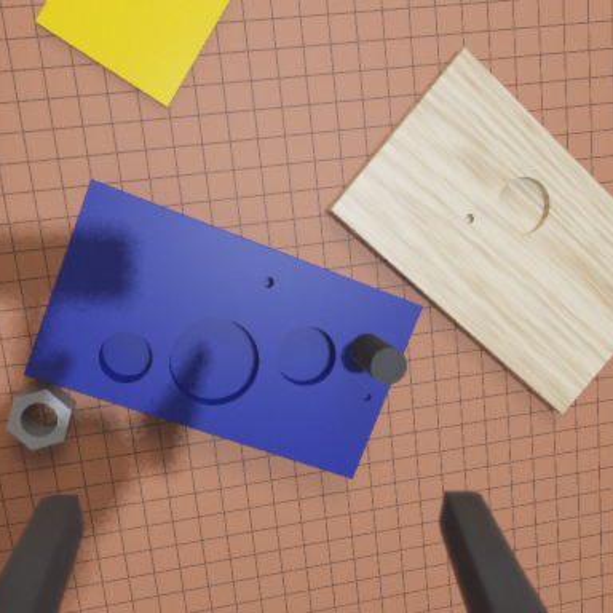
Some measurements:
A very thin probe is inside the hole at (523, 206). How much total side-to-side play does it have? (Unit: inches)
1.4
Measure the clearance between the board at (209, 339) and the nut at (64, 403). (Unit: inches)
0.2
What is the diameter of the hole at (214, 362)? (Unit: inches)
2.1
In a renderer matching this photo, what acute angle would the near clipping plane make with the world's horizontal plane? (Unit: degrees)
14
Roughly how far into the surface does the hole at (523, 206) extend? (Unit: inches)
0.2
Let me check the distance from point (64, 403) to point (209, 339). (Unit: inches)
3.6
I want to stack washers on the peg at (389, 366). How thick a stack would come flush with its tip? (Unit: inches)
1.6
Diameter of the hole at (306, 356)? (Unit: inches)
1.4
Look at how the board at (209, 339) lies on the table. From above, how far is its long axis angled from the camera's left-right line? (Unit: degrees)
22
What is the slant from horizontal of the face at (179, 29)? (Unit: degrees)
0
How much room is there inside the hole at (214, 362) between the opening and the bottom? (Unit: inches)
0.5
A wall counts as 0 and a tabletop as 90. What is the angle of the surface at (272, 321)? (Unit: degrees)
90
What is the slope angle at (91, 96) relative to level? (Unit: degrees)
0
